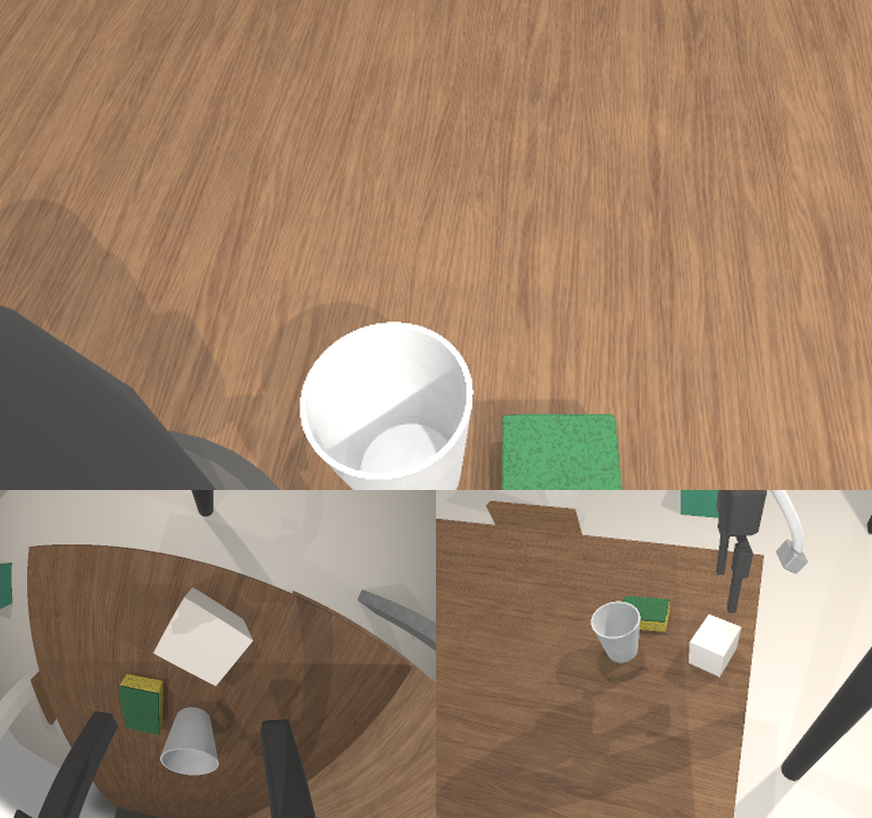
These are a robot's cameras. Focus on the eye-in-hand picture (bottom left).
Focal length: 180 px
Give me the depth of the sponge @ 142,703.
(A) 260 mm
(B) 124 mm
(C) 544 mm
(A) 260 mm

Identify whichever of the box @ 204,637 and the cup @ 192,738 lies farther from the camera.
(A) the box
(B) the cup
(B) the cup

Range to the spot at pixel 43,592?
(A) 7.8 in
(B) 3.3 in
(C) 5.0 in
(A) 7.8 in

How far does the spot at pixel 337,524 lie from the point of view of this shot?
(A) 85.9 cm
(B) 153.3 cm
(A) 85.9 cm

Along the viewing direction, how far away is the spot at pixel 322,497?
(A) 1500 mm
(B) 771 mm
(B) 771 mm

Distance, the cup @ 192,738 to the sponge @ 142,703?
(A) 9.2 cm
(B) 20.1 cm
(A) 9.2 cm

